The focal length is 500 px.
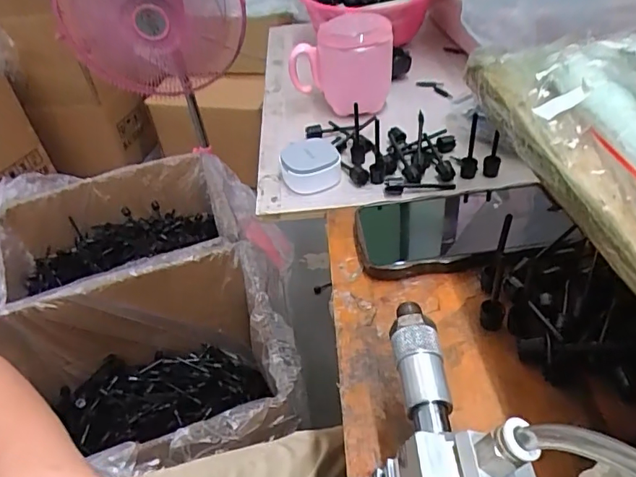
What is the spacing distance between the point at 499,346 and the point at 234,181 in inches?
34.93

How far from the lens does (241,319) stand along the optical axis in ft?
2.860

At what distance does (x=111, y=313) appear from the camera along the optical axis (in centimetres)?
80.3

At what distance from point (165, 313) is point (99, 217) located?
341 mm

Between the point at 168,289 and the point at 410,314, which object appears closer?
the point at 410,314

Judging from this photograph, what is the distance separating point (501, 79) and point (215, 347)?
74.4cm

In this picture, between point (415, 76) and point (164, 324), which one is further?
point (164, 324)

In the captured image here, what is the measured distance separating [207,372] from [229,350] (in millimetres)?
55

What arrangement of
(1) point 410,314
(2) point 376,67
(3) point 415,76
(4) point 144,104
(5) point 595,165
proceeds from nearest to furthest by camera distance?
(5) point 595,165 → (1) point 410,314 → (2) point 376,67 → (3) point 415,76 → (4) point 144,104

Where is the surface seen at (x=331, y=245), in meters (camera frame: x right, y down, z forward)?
(0.011, 0.006, 0.415)

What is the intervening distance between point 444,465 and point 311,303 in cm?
113.3

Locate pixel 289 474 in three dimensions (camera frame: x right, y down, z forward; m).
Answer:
(-0.025, 0.210, 0.444)

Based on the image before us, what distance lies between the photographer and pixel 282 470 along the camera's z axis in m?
0.445

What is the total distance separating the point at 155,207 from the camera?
108.2cm

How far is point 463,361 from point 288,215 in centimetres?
20.7

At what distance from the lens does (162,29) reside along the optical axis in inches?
36.09

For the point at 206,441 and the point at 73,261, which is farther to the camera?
the point at 73,261

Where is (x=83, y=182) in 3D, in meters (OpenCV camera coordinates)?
(-0.479, -0.114, 1.018)

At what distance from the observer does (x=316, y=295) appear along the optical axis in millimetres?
1316

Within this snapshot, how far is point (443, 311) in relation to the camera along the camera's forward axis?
34.4 centimetres

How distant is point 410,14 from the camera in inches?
24.43

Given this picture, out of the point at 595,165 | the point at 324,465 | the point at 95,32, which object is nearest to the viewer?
the point at 595,165

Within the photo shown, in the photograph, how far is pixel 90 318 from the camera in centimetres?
80.0
